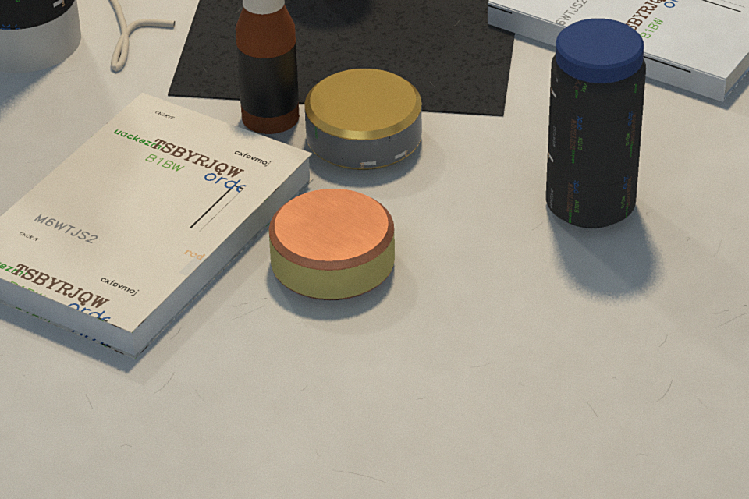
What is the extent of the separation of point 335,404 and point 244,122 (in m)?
0.304

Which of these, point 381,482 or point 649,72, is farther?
point 649,72

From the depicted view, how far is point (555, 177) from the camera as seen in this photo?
4.938 feet

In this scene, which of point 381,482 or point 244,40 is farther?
point 244,40

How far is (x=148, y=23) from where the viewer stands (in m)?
1.721

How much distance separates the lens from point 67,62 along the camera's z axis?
1.688 m

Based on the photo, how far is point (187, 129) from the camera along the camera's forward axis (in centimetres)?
158.0

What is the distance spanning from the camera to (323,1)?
174.3 cm

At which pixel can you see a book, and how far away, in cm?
(142,221), 150.0 cm

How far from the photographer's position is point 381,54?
1.686m

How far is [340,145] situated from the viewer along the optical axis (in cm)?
156.0

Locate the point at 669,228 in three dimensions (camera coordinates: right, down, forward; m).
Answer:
(0.206, -0.015, 1.522)

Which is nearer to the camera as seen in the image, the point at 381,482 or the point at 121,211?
the point at 381,482

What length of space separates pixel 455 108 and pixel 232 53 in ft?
0.613

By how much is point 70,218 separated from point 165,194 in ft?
0.223

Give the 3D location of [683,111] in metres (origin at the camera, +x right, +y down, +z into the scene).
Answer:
(0.230, -0.103, 1.626)

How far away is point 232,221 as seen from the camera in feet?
4.917

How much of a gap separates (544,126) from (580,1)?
0.450ft
